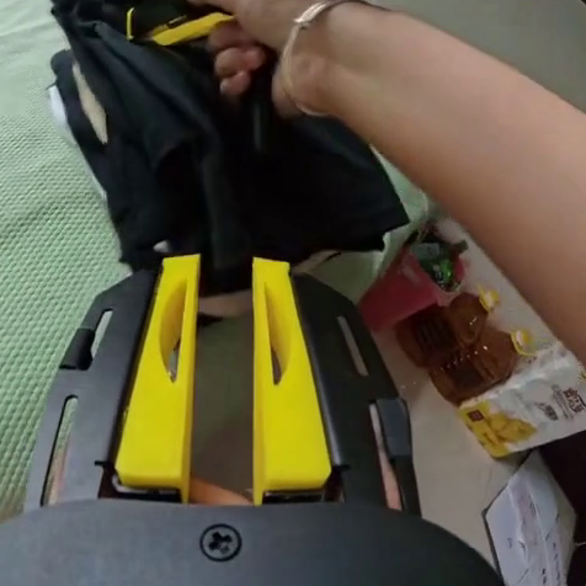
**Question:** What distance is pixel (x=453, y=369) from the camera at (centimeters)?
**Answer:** 117.2 cm

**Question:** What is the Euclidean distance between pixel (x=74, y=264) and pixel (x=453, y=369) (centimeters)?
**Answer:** 122.7 cm

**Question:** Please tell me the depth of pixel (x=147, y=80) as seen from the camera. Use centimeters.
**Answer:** 21.2 cm

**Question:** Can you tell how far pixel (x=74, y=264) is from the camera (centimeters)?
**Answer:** 27.5 cm

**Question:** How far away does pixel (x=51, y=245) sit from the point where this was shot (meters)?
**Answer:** 0.271 m

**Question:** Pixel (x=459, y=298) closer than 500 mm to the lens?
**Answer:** no

